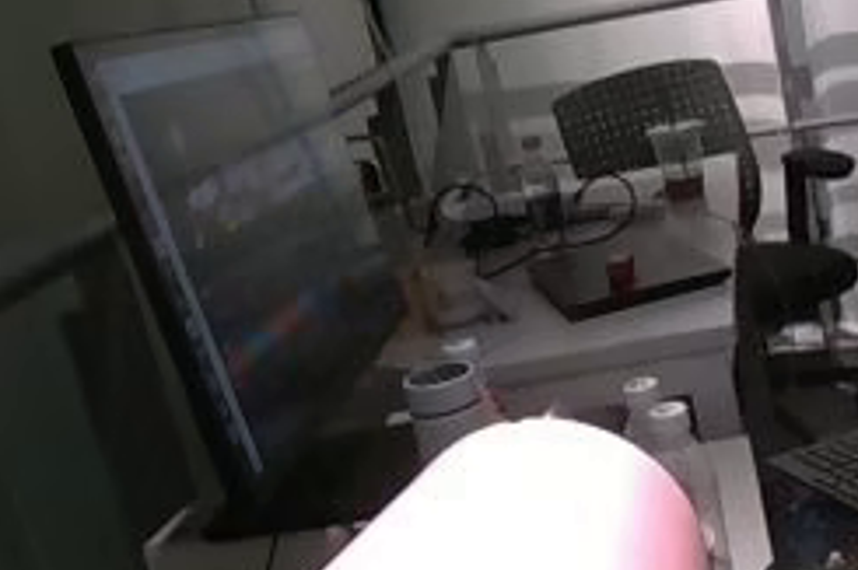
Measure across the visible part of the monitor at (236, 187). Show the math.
Physical size ≈ 35.0 cm
Edge pixels: (176, 32), (327, 420)
Apparent size = √((327 − 176)² + (420 − 32)²) = 416 px
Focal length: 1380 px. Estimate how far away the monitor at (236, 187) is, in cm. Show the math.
Depth = focal length × physical size ÷ apparent size = 1380 × 35.0 ÷ 416 = 116.1 cm
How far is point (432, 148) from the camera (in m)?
3.435
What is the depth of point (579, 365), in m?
1.563
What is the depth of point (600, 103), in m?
3.048
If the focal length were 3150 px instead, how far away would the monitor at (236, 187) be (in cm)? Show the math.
Depth = focal length × physical size ÷ apparent size = 3150 × 35.0 ÷ 416 = 265.0 cm
